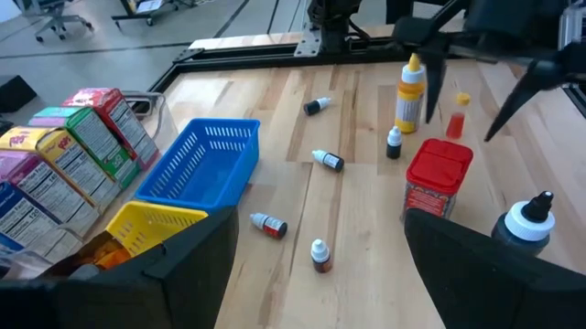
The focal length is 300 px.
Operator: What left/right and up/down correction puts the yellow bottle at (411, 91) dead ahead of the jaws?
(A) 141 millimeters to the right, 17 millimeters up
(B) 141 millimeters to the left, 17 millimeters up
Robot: (A) 141 millimeters to the right, 17 millimeters up
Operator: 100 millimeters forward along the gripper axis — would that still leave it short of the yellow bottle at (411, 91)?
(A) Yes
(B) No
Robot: (A) Yes
